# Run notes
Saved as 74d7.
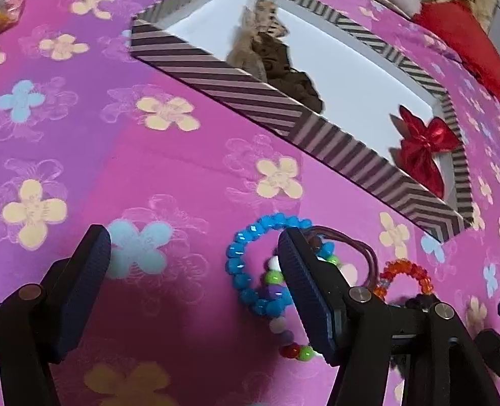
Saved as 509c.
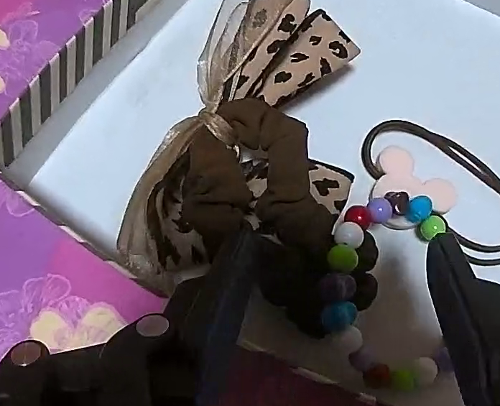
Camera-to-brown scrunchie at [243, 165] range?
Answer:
about 151 mm
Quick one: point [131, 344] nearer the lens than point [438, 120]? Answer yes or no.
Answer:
yes
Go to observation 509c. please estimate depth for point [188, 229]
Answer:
about 142 mm
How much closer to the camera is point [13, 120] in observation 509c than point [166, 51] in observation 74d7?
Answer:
53 mm
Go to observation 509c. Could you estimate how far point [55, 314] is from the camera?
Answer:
about 160 mm
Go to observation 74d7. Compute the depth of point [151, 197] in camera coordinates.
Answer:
about 176 mm
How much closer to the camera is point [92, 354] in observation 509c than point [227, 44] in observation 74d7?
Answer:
186 mm
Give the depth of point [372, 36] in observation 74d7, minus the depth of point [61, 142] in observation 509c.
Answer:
155 mm
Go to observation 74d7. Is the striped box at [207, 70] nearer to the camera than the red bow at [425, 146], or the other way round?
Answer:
the striped box
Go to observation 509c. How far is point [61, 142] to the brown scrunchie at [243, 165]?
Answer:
about 91 mm
